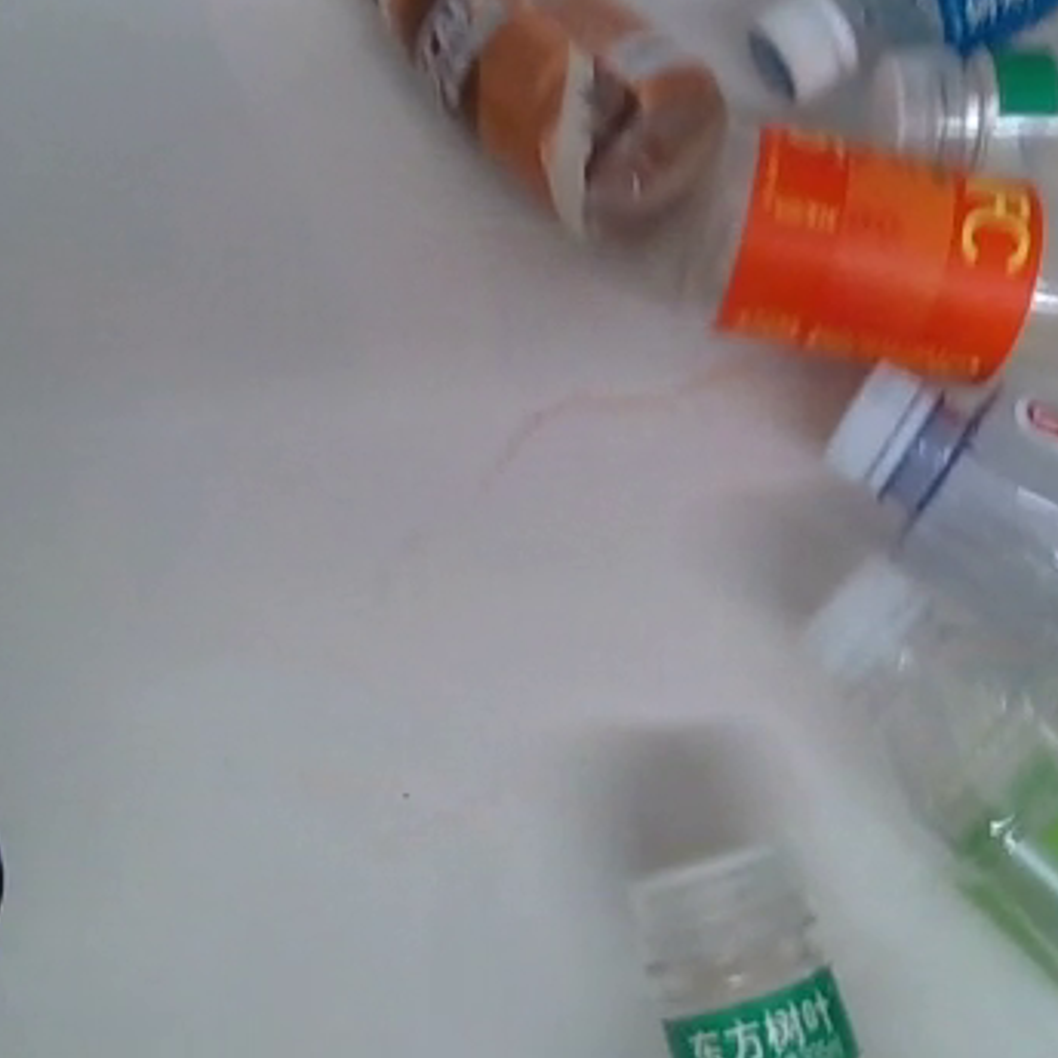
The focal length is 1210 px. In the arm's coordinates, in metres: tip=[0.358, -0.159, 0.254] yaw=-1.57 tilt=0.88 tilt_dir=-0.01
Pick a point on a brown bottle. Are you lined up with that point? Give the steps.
Brown bottle: pixel (539, 84)
Spot straight below the gripper: (585, 892)
Gap right in the image ≈ -0.011 m
Gap up in the image ≈ 0.200 m
Image right, in the arm's axes = (cos(yaw), sin(yaw)) = (cos(-1.57), sin(-1.57)) = (0.001, -1.000)
Image up, in the arm's axes = (-sin(yaw), cos(yaw)) = (1.000, 0.001)
Move = gap right * image right + gap up * image up = -0.011 * (0.001, -1.000) + 0.200 * (1.000, 0.001) = (0.200, 0.011) m
New position = tip + move = (0.358, -0.159) + (0.200, 0.011) = (0.558, -0.148) m
Distance to move = sqrt(0.200^2 + 0.011^2) = 0.200 m
Lined up (within 0.02 m)? 0.200 >= 0.02, so no
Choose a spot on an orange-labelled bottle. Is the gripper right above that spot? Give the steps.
Orange-labelled bottle: pixel (878, 253)
Spot straight below the gripper: (585, 892)
Gap right in the image ≈ 0.074 m
Gap up in the image ≈ 0.145 m
Image right, in the arm's axes = (cos(yaw), sin(yaw)) = (cos(-1.57), sin(-1.57)) = (0.001, -1.000)
Image up, in the arm's axes = (-sin(yaw), cos(yaw)) = (1.000, 0.001)
Move = gap right * image right + gap up * image up = 0.074 * (0.001, -1.000) + 0.145 * (1.000, 0.001) = (0.145, -0.074) m
New position = tip + move = (0.358, -0.159) + (0.145, -0.074) = (0.503, -0.233) m
Distance to move = sqrt(0.145^2 + (-0.074)^2) = 0.163 m
Lined up (within 0.02 m)? 0.163 >= 0.02, so no
